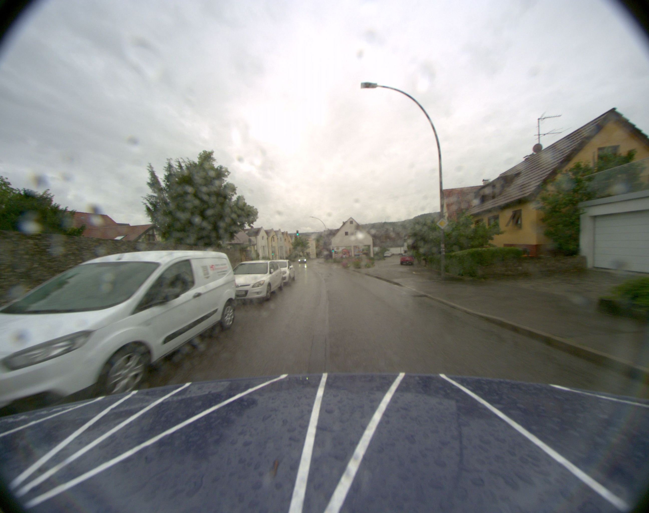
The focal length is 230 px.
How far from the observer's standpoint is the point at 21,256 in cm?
484

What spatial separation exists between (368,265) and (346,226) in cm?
2483

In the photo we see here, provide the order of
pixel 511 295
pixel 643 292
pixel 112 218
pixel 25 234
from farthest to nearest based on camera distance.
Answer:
1. pixel 112 218
2. pixel 25 234
3. pixel 511 295
4. pixel 643 292

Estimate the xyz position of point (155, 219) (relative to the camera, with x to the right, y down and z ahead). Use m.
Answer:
(-9.78, -2.28, 13.07)

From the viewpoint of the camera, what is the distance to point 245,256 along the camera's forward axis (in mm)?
17531

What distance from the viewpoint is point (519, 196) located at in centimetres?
1283

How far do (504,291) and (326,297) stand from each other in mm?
6503

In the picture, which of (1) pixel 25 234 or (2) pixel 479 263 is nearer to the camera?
(2) pixel 479 263

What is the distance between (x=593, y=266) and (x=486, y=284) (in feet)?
13.9

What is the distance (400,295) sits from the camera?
9315 mm

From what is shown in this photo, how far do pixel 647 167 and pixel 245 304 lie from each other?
737 inches

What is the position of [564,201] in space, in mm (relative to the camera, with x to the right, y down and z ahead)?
(10787, -2608, 10295)

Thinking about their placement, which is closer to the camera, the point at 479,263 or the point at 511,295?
the point at 511,295

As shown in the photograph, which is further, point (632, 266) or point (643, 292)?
point (632, 266)

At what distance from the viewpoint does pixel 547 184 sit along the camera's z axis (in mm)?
11300

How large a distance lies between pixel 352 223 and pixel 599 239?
135 ft

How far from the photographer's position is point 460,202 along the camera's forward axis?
28096 millimetres

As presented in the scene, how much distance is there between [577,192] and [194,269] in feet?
46.8

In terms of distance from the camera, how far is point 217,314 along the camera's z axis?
4.56 meters

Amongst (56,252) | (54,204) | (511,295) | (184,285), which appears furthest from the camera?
(54,204)

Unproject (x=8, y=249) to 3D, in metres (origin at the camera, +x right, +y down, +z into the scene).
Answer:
(-6.46, -0.19, 4.65)

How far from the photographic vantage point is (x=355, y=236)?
4965cm

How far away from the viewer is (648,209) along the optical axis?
7.24 meters
